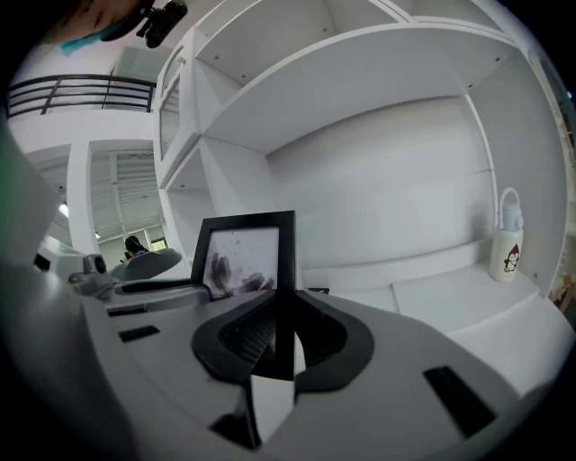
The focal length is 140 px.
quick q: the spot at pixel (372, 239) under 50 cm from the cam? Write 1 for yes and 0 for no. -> 1
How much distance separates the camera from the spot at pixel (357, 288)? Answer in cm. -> 38.6 cm.
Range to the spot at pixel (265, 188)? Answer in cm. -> 37.6 cm.
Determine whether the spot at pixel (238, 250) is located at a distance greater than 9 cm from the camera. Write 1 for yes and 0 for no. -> 1
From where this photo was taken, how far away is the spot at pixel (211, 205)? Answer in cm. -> 49.4 cm.
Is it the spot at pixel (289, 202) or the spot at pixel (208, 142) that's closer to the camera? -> The spot at pixel (208, 142).
